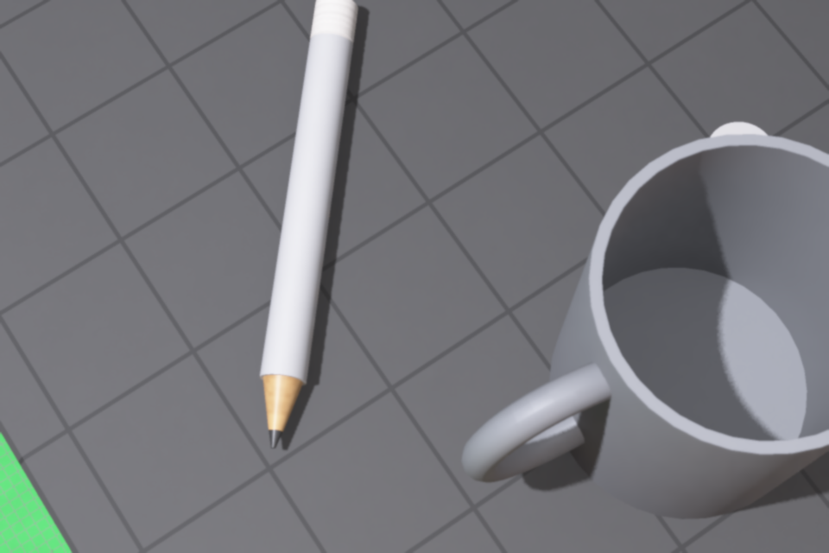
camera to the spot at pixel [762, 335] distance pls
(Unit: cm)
42.3
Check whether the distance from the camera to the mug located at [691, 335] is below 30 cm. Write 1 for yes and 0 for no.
0
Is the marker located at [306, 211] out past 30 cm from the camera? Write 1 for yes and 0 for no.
1
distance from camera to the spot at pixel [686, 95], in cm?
45.3
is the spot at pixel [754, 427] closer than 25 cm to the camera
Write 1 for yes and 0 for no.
0
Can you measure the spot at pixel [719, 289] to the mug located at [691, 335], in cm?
1.8
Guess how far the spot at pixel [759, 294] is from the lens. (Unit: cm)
42.4
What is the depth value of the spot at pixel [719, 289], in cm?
42.7
